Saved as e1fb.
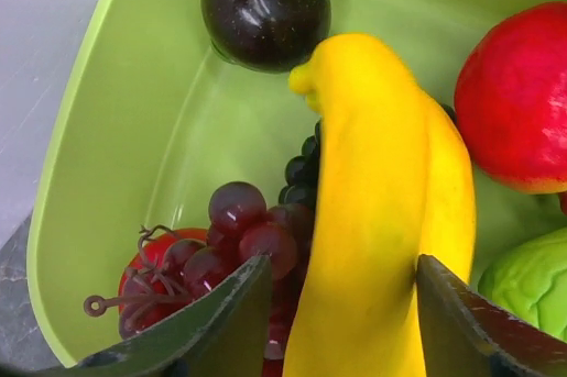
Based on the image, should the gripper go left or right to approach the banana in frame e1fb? right
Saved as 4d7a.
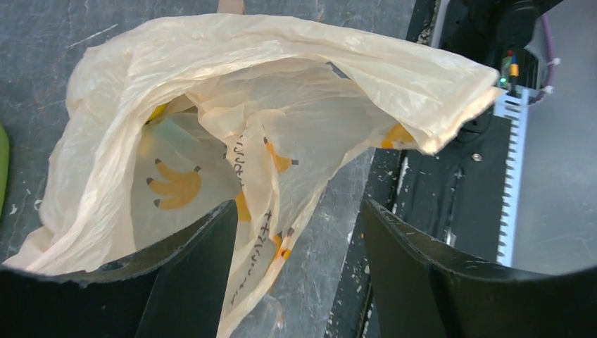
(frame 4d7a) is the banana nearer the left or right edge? left
